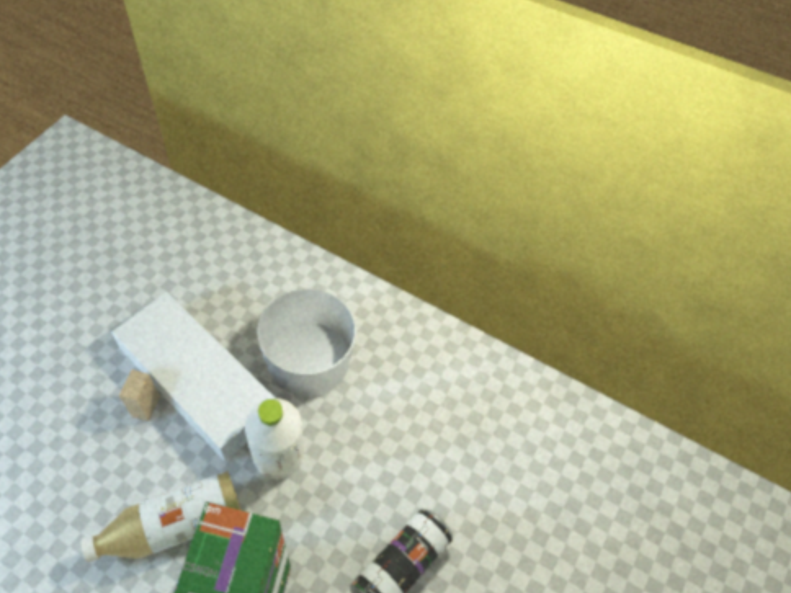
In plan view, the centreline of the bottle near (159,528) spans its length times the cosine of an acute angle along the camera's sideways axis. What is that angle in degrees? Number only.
24

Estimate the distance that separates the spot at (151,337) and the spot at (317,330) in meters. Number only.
0.24

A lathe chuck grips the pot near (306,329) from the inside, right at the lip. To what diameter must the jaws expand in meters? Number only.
0.13

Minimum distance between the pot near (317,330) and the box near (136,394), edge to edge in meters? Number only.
0.15

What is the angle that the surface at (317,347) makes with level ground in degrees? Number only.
0

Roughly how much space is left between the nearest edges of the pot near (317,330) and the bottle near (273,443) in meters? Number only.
0.05

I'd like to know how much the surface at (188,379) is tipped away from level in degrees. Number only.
0

